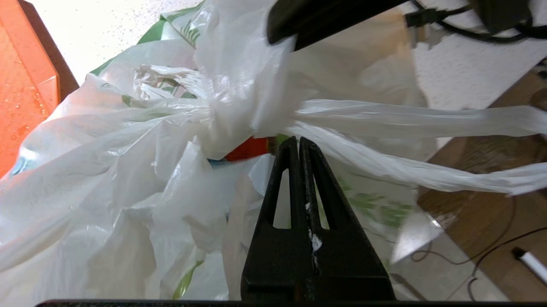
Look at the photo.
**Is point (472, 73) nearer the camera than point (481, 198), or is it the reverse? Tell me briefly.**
Going with point (472, 73).

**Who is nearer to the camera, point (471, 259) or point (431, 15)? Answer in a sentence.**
That's point (431, 15).

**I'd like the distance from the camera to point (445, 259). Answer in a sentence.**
I'd estimate 1022 millimeters.

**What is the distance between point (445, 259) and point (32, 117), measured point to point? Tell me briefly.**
1235 millimeters or so.

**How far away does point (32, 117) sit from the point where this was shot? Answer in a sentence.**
It's about 323 millimeters away.

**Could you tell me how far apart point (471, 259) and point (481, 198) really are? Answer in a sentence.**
It comes to 238 millimeters.

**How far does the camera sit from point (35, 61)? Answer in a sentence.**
The camera is 350 millimeters from point (35, 61).

